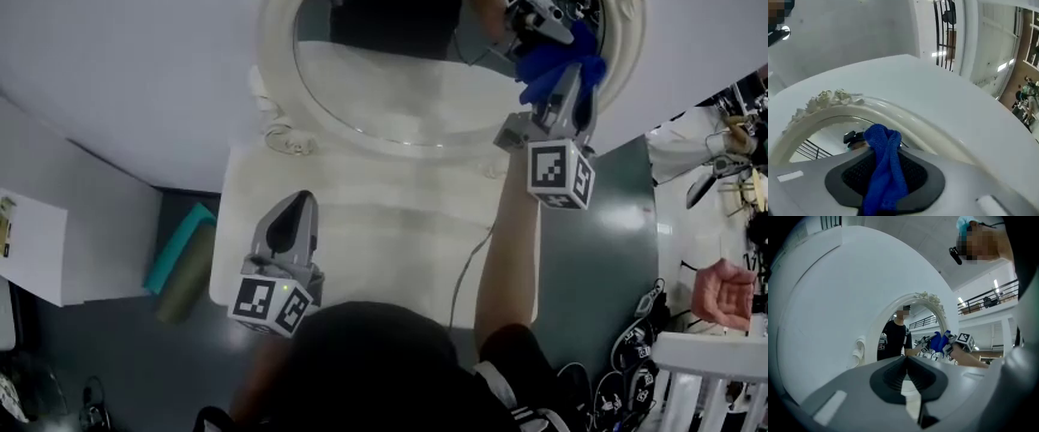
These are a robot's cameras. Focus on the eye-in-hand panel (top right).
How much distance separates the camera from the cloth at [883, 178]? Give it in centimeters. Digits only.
7.8
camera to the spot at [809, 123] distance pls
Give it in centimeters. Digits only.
18.2
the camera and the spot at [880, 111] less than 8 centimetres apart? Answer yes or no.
No.
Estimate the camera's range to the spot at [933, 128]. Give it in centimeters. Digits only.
13.4
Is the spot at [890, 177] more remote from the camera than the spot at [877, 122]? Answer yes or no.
No.
